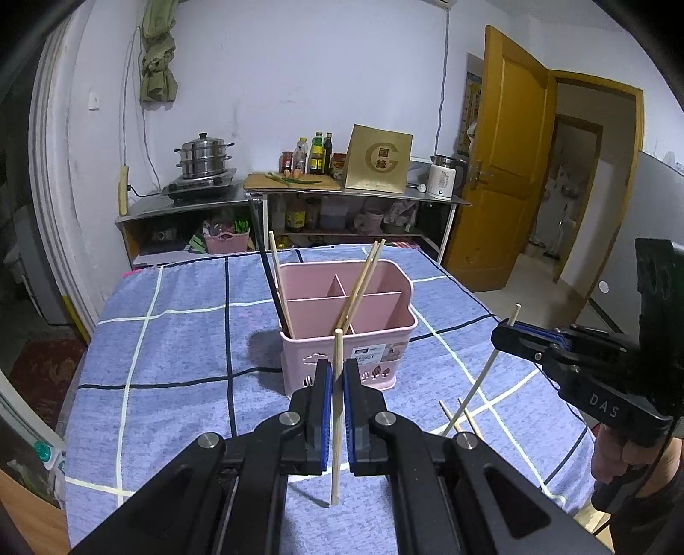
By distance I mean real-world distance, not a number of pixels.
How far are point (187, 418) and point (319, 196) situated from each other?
1.41m

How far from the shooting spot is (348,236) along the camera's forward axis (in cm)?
160.3

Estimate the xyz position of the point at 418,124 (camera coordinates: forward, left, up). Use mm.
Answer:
(1378, -515, 1137)

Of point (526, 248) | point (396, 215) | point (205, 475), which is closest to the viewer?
point (205, 475)

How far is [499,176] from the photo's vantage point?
130.8cm

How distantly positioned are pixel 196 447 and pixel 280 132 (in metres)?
1.60

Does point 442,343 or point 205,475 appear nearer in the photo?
point 205,475

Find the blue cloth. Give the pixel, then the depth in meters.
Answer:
(171, 342), 0.347 meters

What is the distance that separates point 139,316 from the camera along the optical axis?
0.38 m

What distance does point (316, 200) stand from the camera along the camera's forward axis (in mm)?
1454

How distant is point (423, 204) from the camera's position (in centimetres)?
163.7

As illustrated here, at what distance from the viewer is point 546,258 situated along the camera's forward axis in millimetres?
2939

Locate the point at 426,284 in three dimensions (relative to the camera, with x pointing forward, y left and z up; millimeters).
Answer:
(554, -191, 31)

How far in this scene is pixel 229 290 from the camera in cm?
46.8

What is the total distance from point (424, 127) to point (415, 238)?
2.578ft

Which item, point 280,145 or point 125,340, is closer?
point 125,340

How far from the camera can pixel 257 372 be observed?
0.33 metres

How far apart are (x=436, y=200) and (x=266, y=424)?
1370 millimetres
